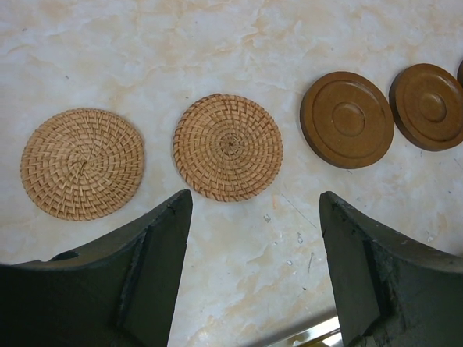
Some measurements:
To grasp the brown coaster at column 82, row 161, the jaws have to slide left.
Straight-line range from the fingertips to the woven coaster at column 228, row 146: 6 inches.
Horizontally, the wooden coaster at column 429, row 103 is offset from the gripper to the right.
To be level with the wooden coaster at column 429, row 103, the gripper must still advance 8 inches.
